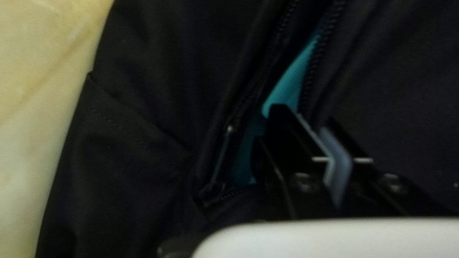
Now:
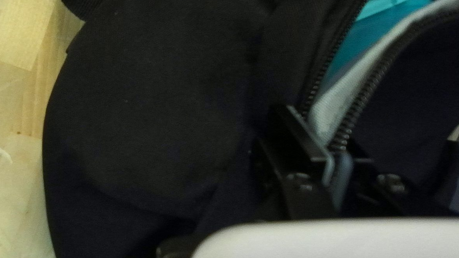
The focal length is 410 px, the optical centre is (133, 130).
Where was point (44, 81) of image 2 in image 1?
out of view
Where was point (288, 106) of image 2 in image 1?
moved
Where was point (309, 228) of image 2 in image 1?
on the gripper
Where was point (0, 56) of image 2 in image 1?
out of view
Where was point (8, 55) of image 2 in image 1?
out of view
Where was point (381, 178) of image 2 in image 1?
on the gripper
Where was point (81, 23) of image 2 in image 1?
out of view
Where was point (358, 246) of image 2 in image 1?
on the gripper
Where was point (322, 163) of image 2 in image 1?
on the gripper
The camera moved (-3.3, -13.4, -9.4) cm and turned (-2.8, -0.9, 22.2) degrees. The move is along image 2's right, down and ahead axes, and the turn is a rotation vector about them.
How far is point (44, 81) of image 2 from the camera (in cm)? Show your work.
In image 1: out of view, so can't triangulate
Depth ≈ 25.8 cm
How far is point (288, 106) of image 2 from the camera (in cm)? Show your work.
In image 1: it moved, so can't triangulate
Depth ≈ 15.4 cm
